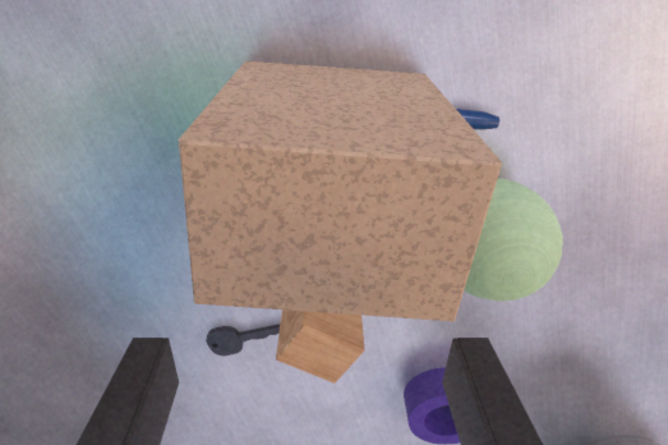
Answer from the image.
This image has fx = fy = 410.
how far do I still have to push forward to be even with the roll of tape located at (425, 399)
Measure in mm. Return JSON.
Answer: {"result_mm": 89}
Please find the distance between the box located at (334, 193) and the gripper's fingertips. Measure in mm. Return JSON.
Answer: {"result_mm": 42}
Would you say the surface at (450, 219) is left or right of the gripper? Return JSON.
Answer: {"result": "right"}
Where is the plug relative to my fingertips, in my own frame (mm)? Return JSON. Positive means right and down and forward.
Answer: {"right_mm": 75, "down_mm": -24, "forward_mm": 103}
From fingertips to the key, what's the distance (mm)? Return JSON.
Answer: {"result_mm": 173}
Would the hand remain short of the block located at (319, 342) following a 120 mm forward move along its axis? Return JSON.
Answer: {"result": false}
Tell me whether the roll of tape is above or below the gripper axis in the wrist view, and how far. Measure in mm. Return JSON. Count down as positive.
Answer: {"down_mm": 158}
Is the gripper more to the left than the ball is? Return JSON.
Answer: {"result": true}
